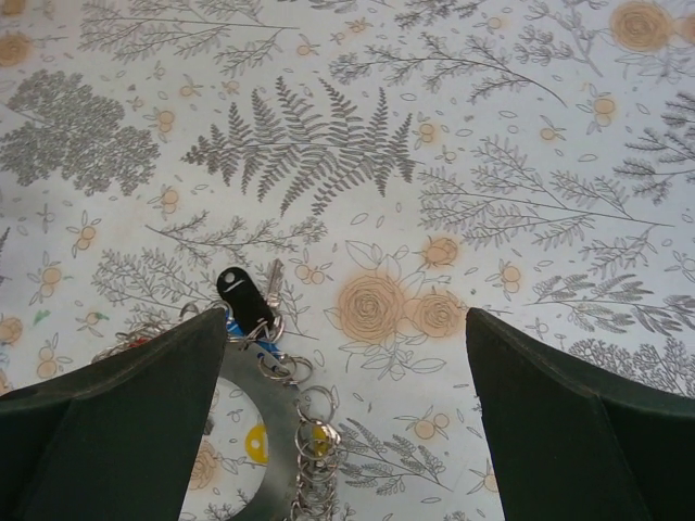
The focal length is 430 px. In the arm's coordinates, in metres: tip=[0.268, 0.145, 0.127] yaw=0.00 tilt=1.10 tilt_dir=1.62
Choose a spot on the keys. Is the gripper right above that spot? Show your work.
Keys: at (245, 297)
Where the gripper would land: (361, 338)
Gap right in the image ≈ -0.070 m
Gap up in the image ≈ 0.024 m
Image right, in the arm's axes = (cos(yaw), sin(yaw)) = (cos(0.00), sin(0.00)) = (1.000, 0.000)
Image up, in the arm's axes = (-sin(yaw), cos(yaw)) = (0.000, 1.000)
Move = gap right × image right + gap up × image up = -0.070 × (1.000, 0.000) + 0.024 × (0.000, 1.000) = (-0.070, 0.024) m
Target = tip + move = (0.268, 0.145) + (-0.070, 0.024) = (0.198, 0.169) m
Distance to move = √((-0.070)² + 0.024²) = 0.074 m
Lined up (within 0.02 m)? 0.074 ≥ 0.02, so no
